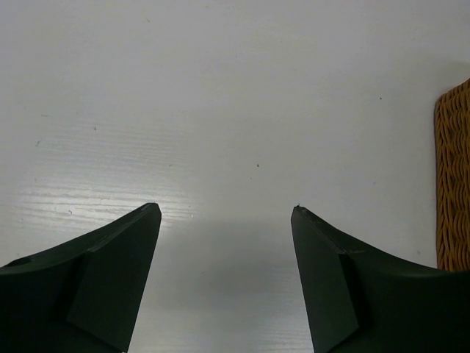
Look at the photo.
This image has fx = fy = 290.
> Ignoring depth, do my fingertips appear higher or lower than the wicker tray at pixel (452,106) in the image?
The fingertips are lower in the image.
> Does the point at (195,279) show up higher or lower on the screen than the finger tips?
In the photo, the point at (195,279) appears lower than the finger tips.
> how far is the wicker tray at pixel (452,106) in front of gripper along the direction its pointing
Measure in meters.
0.178 meters ahead.
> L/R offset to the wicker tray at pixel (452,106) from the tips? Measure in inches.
It comes to 9.5 inches to the right.
